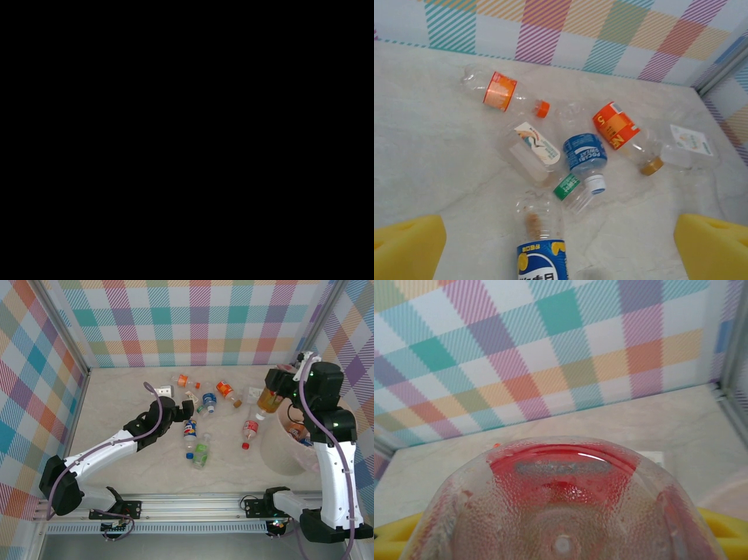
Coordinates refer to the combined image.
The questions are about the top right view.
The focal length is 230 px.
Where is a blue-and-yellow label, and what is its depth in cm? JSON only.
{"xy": [543, 260], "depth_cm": 24.3}
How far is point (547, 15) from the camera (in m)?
0.461
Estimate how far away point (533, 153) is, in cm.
32.0
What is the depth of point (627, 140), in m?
0.409
